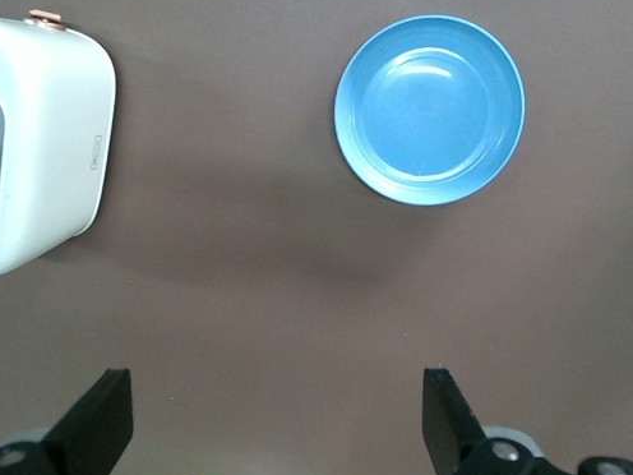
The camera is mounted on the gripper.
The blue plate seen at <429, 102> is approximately 19.8 cm in width.
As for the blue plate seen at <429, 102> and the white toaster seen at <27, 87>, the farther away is the blue plate.
